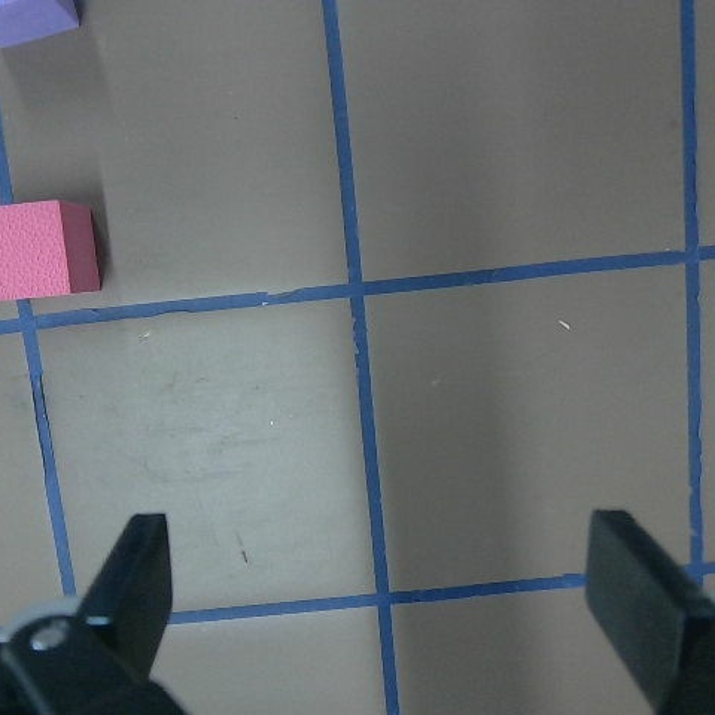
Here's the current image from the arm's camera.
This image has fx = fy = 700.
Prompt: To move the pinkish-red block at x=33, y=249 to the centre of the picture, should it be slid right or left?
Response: Right

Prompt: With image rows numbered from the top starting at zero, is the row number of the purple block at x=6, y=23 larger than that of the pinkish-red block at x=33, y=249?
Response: No

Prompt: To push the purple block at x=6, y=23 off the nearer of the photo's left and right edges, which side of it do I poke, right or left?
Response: Right

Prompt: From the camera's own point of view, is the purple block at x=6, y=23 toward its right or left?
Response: Left

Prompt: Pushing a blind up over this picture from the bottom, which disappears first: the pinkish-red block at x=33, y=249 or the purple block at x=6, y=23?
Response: The pinkish-red block

